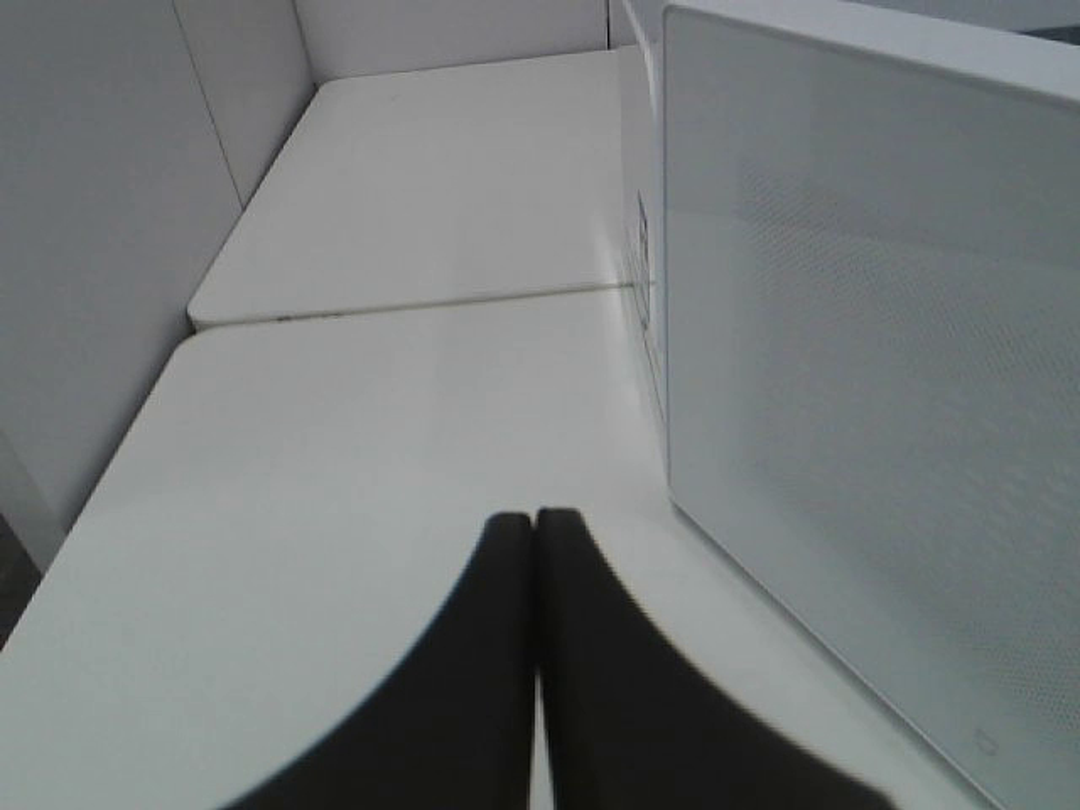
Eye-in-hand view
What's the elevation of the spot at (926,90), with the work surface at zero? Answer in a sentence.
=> Its height is 9.8 inches.
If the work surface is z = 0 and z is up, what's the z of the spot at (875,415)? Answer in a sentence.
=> It's 5.5 inches up.
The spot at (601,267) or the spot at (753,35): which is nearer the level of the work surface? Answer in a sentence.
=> It's the spot at (601,267).
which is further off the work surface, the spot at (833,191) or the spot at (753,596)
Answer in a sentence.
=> The spot at (833,191) is higher.
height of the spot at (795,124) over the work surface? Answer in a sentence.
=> It's 9.0 inches up.
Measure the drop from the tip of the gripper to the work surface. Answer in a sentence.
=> I'd estimate 9.2 inches.
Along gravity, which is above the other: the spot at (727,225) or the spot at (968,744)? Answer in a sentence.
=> It's the spot at (727,225).
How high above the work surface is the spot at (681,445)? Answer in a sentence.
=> Its height is 2.0 inches.
